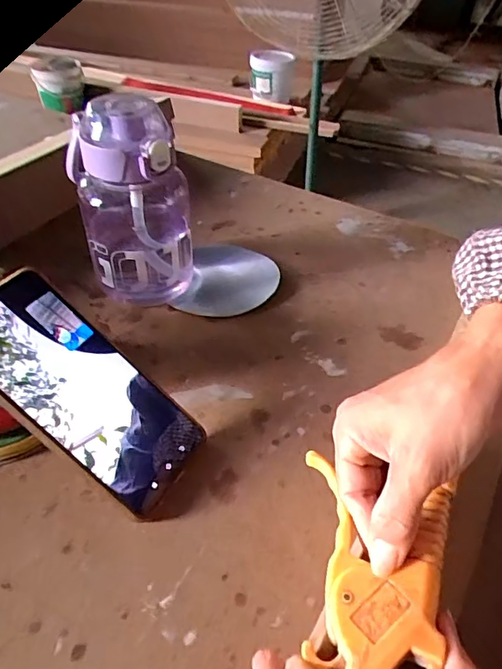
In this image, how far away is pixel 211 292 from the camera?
1.596ft

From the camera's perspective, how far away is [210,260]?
20.89 inches

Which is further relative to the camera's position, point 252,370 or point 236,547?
point 252,370

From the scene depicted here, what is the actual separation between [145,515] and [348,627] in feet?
0.443

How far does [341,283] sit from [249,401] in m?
0.179

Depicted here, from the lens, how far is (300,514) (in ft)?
1.071

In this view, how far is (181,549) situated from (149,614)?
0.038 metres

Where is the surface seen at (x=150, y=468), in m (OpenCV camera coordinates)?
(-0.064, 0.085, 0.324)

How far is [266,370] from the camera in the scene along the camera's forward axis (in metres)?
0.417

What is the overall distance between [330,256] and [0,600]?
1.370 ft

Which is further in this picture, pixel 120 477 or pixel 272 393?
pixel 272 393

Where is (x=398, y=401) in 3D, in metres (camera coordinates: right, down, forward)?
(0.071, 0.032, 0.248)

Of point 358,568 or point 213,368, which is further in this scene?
point 213,368

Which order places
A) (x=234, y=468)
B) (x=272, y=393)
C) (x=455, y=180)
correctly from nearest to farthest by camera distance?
(x=234, y=468)
(x=272, y=393)
(x=455, y=180)

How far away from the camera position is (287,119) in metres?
2.582

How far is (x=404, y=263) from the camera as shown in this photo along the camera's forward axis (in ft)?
1.759

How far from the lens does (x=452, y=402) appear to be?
231mm

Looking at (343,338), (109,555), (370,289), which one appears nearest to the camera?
(109,555)

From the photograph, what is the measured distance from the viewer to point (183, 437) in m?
0.347

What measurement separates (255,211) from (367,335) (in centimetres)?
24.5

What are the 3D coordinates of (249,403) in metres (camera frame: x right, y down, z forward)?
(-0.001, 0.053, 0.389)

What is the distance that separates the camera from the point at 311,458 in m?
0.311

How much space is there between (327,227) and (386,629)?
17.39 inches
